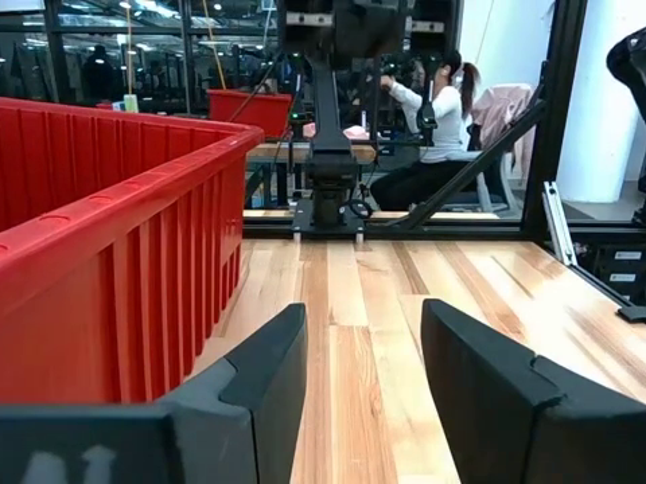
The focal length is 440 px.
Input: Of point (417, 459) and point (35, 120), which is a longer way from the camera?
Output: Point (35, 120).
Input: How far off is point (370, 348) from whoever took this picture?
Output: Approx. 0.457 m.
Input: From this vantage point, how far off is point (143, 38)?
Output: Approx. 3.941 m.
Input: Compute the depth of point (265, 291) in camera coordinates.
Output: Approx. 0.588 m.
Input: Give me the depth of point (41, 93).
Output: Approx. 4.151 m.
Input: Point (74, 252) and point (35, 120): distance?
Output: Approx. 0.523 m.
